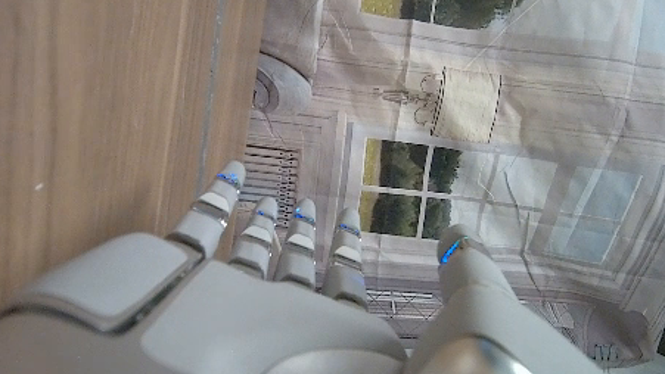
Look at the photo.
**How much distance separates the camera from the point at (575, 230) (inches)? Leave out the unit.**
26.1

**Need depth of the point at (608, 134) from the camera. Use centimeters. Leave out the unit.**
61.5

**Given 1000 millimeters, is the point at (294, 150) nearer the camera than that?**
Yep

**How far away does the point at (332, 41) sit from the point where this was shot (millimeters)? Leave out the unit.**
587

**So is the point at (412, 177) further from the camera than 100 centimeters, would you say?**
Nope

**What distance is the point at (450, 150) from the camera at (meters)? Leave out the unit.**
0.634

